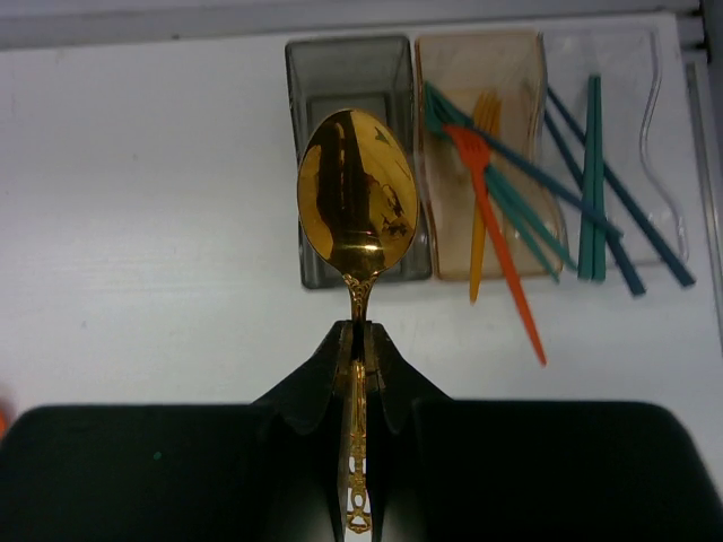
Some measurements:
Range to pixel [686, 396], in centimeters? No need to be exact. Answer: 33 cm.
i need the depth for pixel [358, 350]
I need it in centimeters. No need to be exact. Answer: Its depth is about 11 cm.
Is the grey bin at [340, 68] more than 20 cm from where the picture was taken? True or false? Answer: true
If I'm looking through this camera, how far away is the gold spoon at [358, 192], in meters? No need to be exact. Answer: It's about 0.14 m away.
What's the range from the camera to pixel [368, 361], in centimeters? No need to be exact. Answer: Somewhere near 11 cm.
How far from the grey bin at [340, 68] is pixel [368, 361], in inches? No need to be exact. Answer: I get 10 in.
